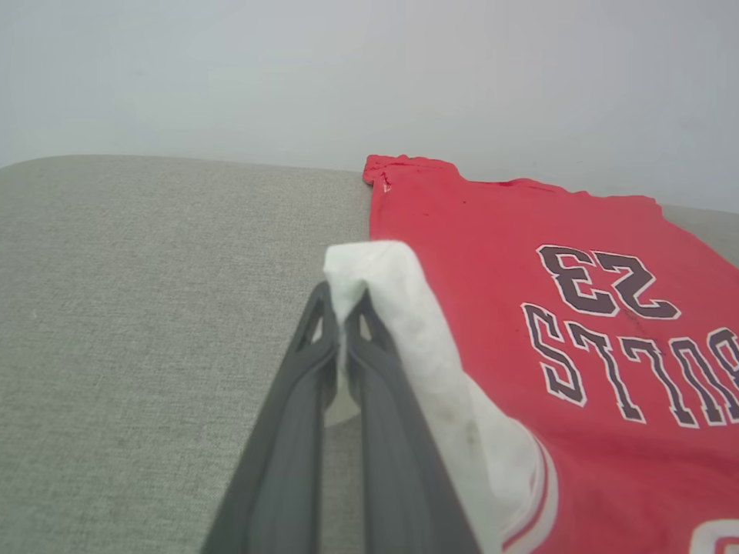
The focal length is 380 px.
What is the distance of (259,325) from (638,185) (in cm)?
72.0

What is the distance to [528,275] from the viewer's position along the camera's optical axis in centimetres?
29.7

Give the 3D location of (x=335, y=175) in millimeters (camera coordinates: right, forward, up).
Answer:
(-39, 425, 117)

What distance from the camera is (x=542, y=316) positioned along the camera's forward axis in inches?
10.25

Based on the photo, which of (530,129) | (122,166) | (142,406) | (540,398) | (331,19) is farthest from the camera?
(530,129)

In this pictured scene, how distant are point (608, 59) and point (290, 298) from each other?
589 millimetres

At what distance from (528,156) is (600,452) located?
0.538m

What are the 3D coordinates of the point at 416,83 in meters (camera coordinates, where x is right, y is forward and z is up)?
(0.070, 0.546, 0.286)

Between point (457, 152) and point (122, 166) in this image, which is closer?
point (122, 166)

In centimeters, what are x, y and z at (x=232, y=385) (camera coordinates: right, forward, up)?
(-7.1, 19.6, -5.6)

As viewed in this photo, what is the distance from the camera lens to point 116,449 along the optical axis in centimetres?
16.5

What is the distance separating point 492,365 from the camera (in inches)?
8.89

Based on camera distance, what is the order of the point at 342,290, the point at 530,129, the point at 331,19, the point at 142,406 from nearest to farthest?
the point at 342,290 → the point at 142,406 → the point at 331,19 → the point at 530,129

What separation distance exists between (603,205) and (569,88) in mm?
245

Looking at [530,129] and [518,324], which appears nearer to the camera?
[518,324]

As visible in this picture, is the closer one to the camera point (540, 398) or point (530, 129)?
point (540, 398)

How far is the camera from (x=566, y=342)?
9.66 inches

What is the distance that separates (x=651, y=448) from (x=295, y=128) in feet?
1.868

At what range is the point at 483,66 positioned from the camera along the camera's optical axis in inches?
21.00

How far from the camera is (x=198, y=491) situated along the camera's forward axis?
15.9 centimetres

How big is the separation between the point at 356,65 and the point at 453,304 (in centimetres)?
42.6

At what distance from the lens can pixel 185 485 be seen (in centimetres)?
15.9

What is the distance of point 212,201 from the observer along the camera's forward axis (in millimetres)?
341
